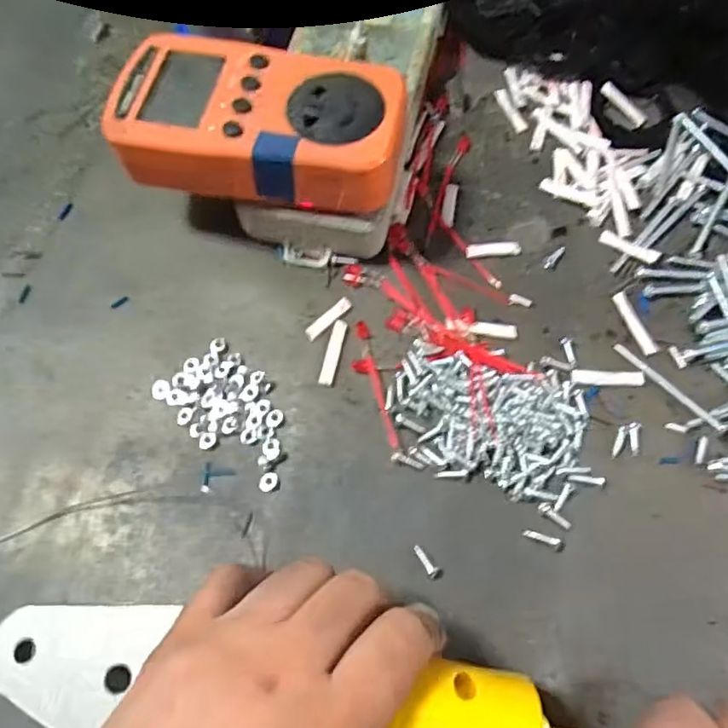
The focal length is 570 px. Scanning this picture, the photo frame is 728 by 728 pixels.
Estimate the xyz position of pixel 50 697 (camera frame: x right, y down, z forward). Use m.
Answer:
(-0.108, 0.115, 0.198)

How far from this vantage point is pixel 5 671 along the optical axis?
0.668 ft

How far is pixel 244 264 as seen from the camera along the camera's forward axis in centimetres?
30.2

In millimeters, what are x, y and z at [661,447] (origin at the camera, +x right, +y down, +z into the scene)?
(131, 37, 254)

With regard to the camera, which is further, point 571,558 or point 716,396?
point 716,396

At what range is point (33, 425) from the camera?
264 millimetres

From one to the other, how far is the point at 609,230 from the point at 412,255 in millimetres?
105

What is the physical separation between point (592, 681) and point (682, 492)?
0.285 ft

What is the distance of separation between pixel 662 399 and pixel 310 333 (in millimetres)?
166

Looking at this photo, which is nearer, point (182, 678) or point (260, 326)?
point (182, 678)

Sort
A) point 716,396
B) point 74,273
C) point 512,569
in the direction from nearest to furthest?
point 512,569 → point 716,396 → point 74,273

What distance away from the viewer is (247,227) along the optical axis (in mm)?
297

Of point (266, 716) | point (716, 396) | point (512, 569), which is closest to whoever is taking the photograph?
point (266, 716)

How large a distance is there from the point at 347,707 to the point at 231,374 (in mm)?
156

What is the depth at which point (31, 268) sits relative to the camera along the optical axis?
1.003 ft

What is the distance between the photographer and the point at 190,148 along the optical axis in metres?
0.25

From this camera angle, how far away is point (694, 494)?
0.24 metres

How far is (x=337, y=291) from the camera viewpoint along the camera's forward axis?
292mm

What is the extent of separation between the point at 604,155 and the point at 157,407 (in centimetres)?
27.2

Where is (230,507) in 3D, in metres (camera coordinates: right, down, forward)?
(-0.058, 0.062, 0.248)

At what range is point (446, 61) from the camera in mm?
368

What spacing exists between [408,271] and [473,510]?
4.76 inches

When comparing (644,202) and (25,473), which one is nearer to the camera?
(25,473)
